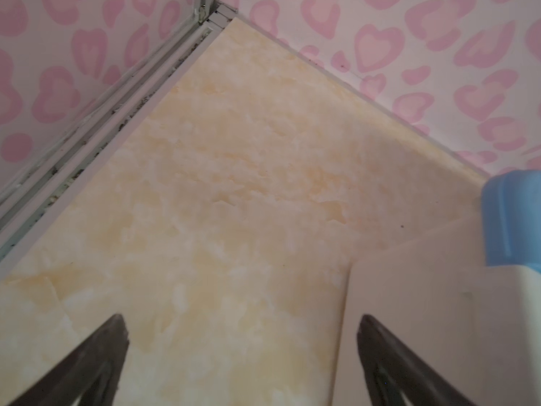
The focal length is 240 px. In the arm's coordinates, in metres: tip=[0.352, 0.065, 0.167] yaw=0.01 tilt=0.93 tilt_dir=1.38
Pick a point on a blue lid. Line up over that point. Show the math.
Blue lid: at (520, 206)
Where the gripper would land: (193, 319)
Gap right in the picture ≈ 0.158 m
Gap up in the picture ≈ 0.054 m
Picture right, in the arm's axes = (cos(yaw), sin(yaw)) = (cos(0.01), sin(0.01)) = (1.000, 0.010)
Picture up, in the arm's axes = (-sin(yaw), cos(yaw)) = (-0.010, 1.000)
Move = gap right * picture right + gap up * picture up = 0.158 * (1.000, 0.010) + 0.054 * (-0.010, 1.000) = (0.157, 0.056) m
Goal = tip + move = (0.352, 0.065) + (0.157, 0.056) = (0.509, 0.121) m
Distance to move = sqrt(0.157^2 + 0.056^2) = 0.167 m
Lined up already (within 0.02 m)? 0.167 >= 0.02, so no
